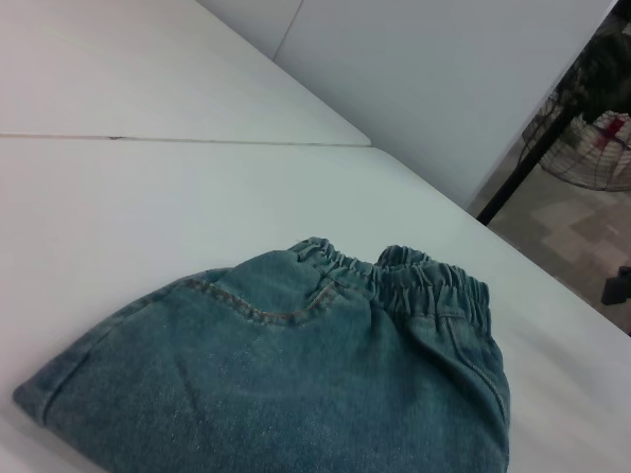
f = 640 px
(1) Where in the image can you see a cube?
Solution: not visible
(2) Between the shorts at (287, 390) and the surface at (77, 391), what's the distance?
Solution: 9.3 centimetres
